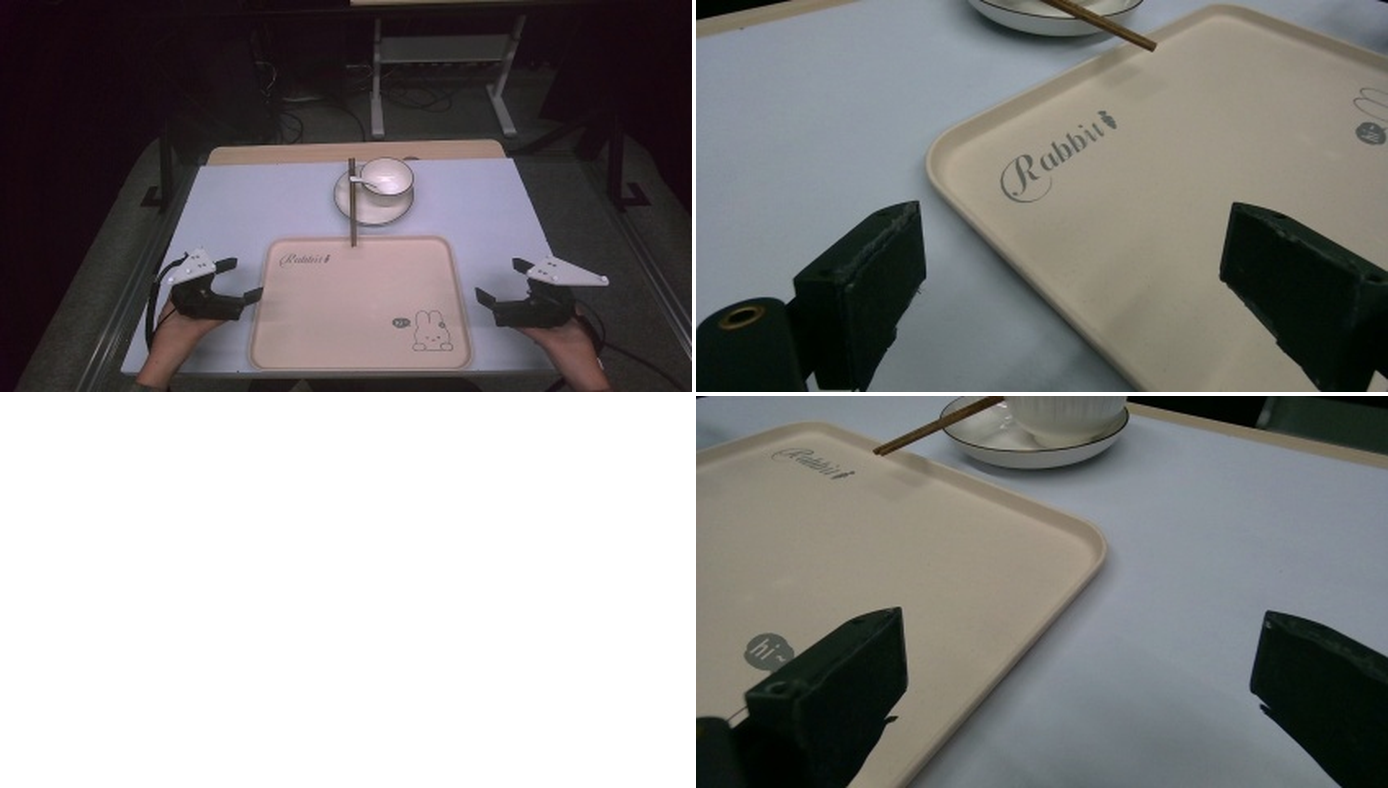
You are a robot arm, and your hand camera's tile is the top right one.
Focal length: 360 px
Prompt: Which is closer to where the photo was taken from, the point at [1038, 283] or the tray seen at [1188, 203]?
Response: the point at [1038, 283]

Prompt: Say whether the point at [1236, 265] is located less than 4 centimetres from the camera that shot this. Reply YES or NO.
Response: NO

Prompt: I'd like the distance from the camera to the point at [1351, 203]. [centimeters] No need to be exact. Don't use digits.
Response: twenty-one centimetres

